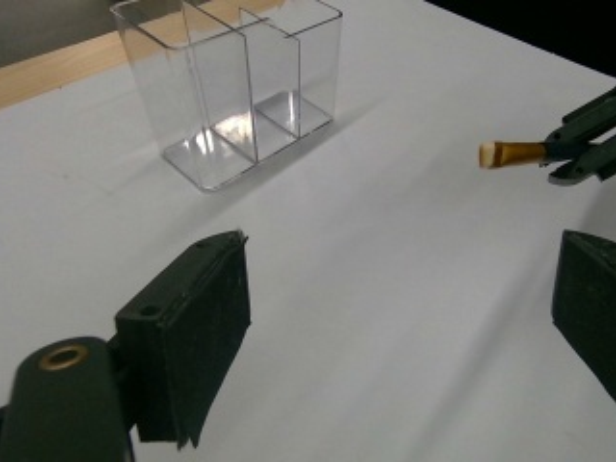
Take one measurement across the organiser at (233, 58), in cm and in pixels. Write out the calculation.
True span ≈ 13.3 cm
Edges: (141, 95), (333, 95)
Apparent span = 333 - 141 = 192 px
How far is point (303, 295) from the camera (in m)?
0.238
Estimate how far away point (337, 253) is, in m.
0.259
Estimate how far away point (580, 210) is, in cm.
30.4
